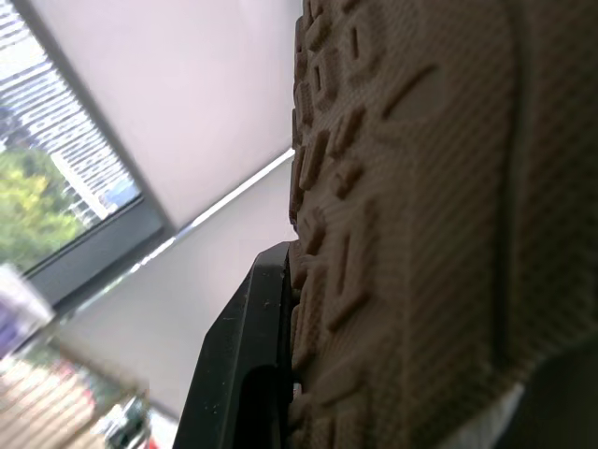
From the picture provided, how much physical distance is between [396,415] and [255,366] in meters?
0.025

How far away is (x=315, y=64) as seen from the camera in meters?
0.081

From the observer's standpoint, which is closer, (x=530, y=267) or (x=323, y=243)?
(x=530, y=267)

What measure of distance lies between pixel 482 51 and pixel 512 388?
1.52 inches

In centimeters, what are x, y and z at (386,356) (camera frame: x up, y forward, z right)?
(-1.8, 4.8, 1.1)

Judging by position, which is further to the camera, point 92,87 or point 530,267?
point 92,87

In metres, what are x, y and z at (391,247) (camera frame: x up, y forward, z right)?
(-0.003, 0.051, 0.013)

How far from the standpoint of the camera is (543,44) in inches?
1.55

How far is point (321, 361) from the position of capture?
0.199ft

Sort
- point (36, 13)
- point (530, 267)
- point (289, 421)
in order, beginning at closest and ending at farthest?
1. point (530, 267)
2. point (289, 421)
3. point (36, 13)

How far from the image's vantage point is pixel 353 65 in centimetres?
6.7

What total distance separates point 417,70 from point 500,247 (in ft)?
0.091

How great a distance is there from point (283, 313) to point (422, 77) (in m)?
0.047

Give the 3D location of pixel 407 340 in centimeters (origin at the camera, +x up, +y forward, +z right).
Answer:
(-1.5, 4.5, 1.3)

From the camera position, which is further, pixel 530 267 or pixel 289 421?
pixel 289 421

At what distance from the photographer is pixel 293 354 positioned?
0.065m

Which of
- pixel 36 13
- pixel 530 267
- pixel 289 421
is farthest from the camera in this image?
pixel 36 13

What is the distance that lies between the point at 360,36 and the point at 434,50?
21 mm

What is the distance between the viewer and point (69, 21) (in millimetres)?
752

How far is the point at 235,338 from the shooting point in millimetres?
68

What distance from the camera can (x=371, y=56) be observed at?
2.46 inches

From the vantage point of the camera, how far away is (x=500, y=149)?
41 mm
